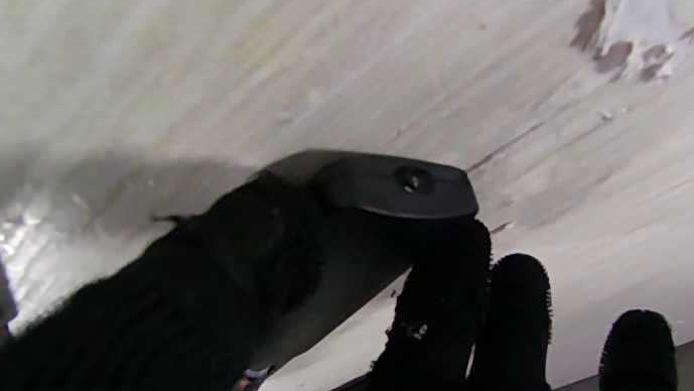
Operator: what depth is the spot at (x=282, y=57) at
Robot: It's roughly 8.8 cm from the lens.
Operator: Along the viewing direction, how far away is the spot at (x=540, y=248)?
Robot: The camera is 16.9 cm from the spot at (x=540, y=248).
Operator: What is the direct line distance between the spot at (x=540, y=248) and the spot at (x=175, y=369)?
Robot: My estimate is 13.1 cm.
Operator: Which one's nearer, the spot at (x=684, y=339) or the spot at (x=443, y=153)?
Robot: The spot at (x=443, y=153) is in front.
